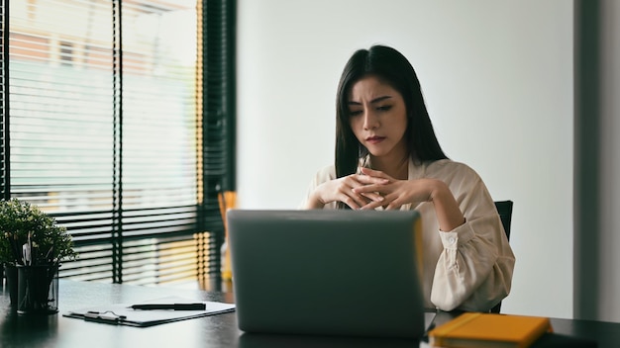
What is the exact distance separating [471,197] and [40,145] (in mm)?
1896

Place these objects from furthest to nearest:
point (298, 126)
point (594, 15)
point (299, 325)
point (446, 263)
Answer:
point (298, 126), point (594, 15), point (446, 263), point (299, 325)

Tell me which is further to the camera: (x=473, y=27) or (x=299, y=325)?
(x=473, y=27)

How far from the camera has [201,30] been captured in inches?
166

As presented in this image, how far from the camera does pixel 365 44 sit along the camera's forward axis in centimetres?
383

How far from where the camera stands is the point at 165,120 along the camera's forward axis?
3973mm

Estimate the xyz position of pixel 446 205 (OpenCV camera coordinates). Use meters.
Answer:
(0.38, 0.09, 2.12)

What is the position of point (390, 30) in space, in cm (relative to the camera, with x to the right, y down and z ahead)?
(39, -70, 373)

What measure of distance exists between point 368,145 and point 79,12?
1706 millimetres

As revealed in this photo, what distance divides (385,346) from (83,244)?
7.57ft

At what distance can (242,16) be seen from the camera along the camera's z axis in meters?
4.32

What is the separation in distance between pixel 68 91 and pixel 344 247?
7.44ft

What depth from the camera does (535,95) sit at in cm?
331

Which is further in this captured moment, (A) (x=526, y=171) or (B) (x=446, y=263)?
(A) (x=526, y=171)

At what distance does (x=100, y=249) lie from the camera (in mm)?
3545

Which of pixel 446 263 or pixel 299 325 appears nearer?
pixel 299 325

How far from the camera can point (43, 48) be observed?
3283mm

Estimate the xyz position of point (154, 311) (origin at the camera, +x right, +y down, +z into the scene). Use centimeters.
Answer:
(-39, 34, 189)

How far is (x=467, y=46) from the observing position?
11.5 ft

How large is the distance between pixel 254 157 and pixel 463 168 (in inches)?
78.5

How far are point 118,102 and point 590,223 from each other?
87.6 inches

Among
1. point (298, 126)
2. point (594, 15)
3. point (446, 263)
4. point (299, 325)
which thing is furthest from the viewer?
point (298, 126)

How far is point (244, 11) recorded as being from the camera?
431 cm
